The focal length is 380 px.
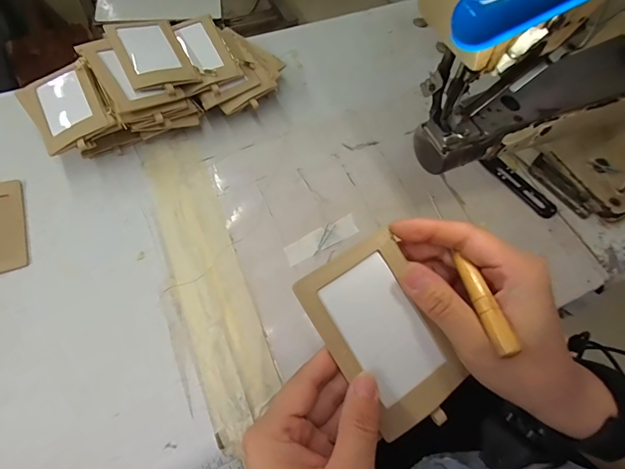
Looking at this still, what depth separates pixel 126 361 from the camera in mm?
355

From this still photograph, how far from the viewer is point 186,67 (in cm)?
42.9

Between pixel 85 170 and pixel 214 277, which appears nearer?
pixel 214 277

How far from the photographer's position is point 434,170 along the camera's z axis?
0.330 meters

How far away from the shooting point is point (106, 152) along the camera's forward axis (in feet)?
1.482

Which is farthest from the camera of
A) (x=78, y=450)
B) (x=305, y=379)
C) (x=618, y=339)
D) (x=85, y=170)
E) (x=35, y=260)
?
(x=618, y=339)

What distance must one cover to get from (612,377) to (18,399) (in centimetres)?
45.7

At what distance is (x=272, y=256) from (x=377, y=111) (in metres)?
0.238

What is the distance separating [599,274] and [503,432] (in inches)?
10.19

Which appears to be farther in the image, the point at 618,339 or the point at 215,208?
the point at 618,339

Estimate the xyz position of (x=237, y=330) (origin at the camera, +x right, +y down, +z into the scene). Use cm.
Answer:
(-7.2, 9.2, 37.0)

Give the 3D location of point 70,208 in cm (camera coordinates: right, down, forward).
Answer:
(-26.3, -2.8, 41.8)

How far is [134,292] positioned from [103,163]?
16.8 centimetres

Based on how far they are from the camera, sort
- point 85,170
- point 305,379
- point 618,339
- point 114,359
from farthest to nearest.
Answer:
point 618,339 > point 85,170 > point 114,359 > point 305,379

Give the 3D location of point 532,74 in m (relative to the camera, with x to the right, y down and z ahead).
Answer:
(0.154, -0.112, 0.270)

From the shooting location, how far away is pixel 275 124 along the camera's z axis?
19.26 inches

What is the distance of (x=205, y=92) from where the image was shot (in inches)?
17.34

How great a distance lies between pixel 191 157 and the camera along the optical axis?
0.459 m

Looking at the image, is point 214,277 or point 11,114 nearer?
point 214,277

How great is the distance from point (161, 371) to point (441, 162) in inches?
12.07

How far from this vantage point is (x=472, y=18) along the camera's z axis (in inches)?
5.83

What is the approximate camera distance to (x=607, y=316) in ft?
4.311

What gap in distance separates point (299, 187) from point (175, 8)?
906 mm
